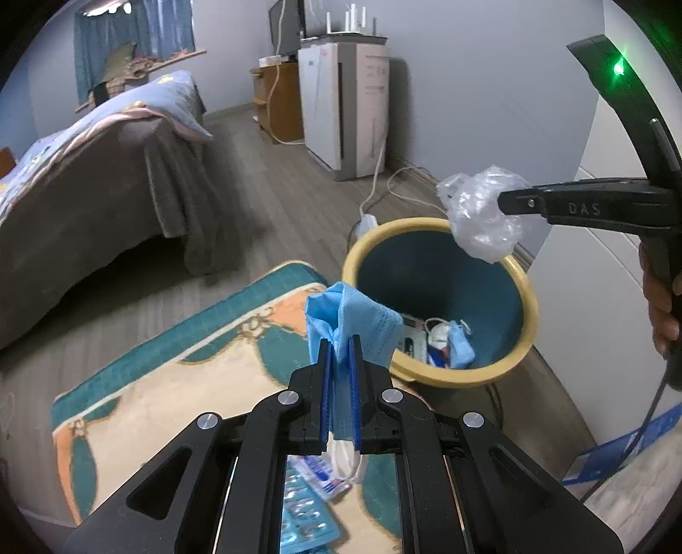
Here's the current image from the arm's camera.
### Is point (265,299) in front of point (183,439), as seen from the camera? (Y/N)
N

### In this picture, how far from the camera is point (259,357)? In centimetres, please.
27.0

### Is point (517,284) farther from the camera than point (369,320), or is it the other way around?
point (517,284)

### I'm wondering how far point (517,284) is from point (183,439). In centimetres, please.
38.7

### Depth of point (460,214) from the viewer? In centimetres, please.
17.0

